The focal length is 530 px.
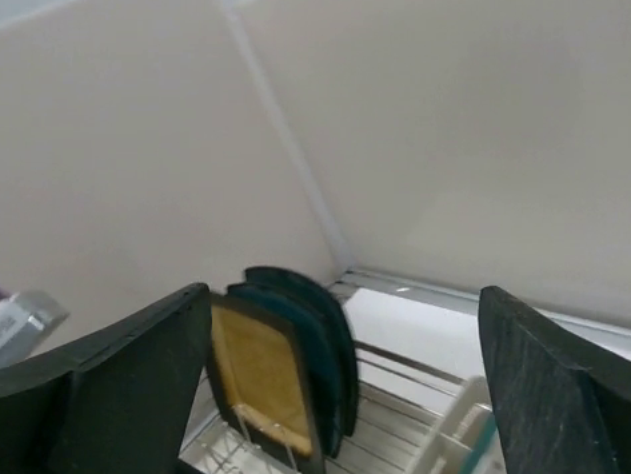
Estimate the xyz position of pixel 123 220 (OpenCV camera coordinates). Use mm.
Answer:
(-248, -21, 702)

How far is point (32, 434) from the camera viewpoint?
0.07 meters

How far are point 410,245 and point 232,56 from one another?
15.66 inches

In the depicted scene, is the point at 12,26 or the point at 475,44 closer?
the point at 475,44

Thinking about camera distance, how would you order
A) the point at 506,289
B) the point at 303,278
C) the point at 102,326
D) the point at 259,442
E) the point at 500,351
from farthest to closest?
the point at 506,289
the point at 102,326
the point at 259,442
the point at 303,278
the point at 500,351

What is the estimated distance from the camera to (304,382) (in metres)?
0.50

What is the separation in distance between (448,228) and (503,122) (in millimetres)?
213

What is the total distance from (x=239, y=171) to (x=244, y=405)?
356mm

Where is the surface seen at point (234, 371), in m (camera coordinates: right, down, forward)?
(-0.093, 0.155, 0.616)

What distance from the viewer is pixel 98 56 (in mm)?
653

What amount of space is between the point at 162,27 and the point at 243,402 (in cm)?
49.2

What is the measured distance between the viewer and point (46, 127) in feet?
2.05

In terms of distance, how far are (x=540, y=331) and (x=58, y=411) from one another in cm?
8.6

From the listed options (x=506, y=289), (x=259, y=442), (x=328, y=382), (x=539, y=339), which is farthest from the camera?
(x=506, y=289)

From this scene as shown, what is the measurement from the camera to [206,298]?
0.494 ft

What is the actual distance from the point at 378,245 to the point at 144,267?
38.1cm

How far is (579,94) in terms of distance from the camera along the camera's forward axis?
0.50 metres

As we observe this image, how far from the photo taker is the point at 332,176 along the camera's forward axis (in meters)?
0.87

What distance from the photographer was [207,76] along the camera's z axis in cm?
76.0

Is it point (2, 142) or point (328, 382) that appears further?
point (2, 142)

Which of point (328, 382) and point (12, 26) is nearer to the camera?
point (328, 382)

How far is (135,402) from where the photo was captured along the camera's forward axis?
0.11m

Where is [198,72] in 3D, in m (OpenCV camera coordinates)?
(-0.164, -0.231, 0.749)
